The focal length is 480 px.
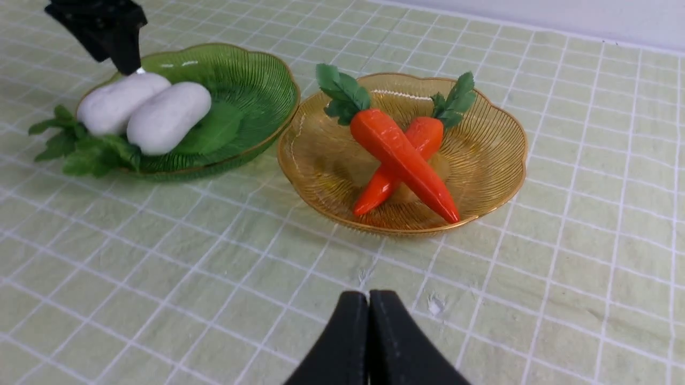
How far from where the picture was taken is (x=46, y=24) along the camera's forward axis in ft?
2.631

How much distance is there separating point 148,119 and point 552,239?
0.421 meters

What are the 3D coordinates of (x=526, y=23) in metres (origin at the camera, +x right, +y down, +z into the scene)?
(0.263, -0.270, 0.740)

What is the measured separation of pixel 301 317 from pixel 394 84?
0.305 meters

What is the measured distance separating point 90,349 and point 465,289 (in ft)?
1.024

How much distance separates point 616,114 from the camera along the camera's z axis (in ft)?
1.914

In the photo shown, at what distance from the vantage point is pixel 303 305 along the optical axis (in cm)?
41.3

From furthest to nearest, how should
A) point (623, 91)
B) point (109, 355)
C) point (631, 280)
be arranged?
point (623, 91), point (631, 280), point (109, 355)

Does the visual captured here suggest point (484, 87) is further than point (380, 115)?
Yes

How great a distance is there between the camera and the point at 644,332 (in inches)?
15.27

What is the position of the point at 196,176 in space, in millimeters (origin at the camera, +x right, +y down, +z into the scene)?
(-163, -26, 508)

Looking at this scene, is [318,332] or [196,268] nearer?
[318,332]

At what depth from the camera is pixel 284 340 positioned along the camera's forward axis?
1.284 ft

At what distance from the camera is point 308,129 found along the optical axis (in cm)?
54.2

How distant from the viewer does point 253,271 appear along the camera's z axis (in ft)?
1.439

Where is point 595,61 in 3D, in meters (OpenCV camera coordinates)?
(0.329, -0.190, 0.662)

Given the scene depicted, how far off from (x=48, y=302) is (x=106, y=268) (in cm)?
5.3

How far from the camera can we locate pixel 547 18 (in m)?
0.726

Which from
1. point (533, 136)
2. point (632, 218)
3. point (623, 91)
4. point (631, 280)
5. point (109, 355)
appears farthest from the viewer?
point (623, 91)

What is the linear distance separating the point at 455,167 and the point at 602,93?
0.792 ft

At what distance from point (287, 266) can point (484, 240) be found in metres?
0.186

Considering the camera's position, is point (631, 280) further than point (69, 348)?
Yes

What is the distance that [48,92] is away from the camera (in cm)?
66.1
